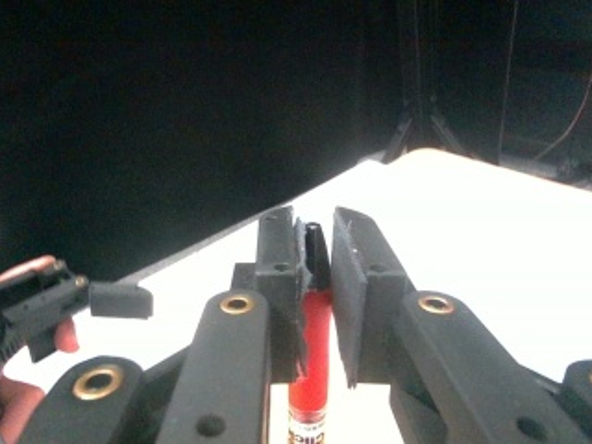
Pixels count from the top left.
### depth from camera for the spot at (511, 134)
148.4 centimetres

### Seen from the camera, which is farther off, the spot at (563, 295) or the spot at (49, 322)?
The spot at (563, 295)

### How far do you reckon the spot at (60, 67) is from the spot at (308, 23)?
71.2 centimetres

### Find the depth of the spot at (548, 65).
130.1 centimetres

### The spot at (308, 23) is it farther from camera than the spot at (60, 67)? True or false?
True

### Give me the range from the camera to the spot at (450, 256).
35.3 centimetres

